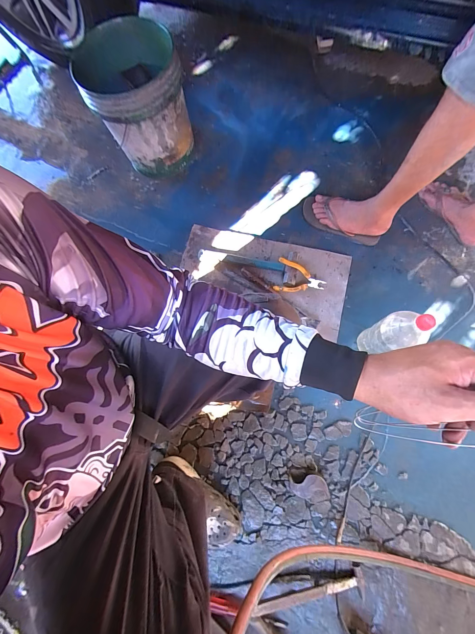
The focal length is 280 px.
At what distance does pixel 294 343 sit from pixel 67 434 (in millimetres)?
272

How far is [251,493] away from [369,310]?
0.623 m

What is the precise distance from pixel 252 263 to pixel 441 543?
34.39 inches

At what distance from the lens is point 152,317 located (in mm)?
319

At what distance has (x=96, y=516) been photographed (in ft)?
1.357

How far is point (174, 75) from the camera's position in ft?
2.507

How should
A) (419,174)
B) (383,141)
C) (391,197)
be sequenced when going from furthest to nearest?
(383,141) > (391,197) > (419,174)

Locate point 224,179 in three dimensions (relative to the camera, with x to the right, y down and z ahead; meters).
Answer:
(-0.049, -0.506, 1.023)

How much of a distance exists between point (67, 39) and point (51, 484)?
1.510 metres

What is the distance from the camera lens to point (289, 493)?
731 millimetres

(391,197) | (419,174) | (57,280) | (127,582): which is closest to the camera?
(57,280)

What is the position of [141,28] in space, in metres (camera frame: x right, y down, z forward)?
(-0.289, -0.868, 0.839)

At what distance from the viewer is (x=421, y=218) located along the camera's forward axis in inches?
36.65

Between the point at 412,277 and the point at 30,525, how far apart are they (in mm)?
1028

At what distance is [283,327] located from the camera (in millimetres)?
315

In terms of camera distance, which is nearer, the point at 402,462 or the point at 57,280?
the point at 57,280

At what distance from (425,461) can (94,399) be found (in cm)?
82.0

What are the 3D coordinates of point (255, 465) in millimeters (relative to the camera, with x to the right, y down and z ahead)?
(49, 404, 759)

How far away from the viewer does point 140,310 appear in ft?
1.004

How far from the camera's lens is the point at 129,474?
44.2cm

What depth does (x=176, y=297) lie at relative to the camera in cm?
32.9

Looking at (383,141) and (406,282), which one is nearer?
(406,282)

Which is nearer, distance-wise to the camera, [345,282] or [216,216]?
[345,282]
